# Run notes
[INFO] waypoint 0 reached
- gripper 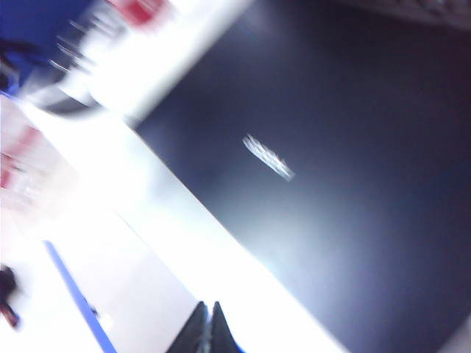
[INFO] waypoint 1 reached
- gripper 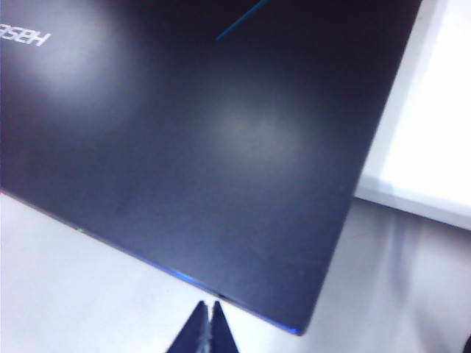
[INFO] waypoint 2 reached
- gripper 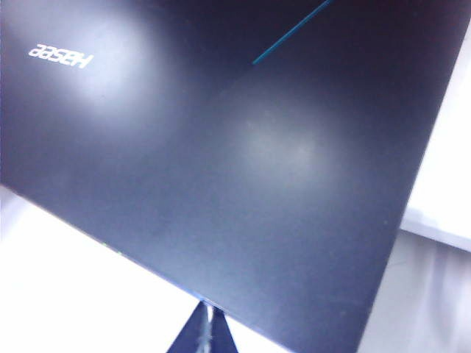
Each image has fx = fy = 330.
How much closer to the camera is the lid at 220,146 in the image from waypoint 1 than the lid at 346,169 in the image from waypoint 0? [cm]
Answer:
14.4 cm.
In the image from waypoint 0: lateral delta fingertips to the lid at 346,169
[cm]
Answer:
Right: 8.7 cm.
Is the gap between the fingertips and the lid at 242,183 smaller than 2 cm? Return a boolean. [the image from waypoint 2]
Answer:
False
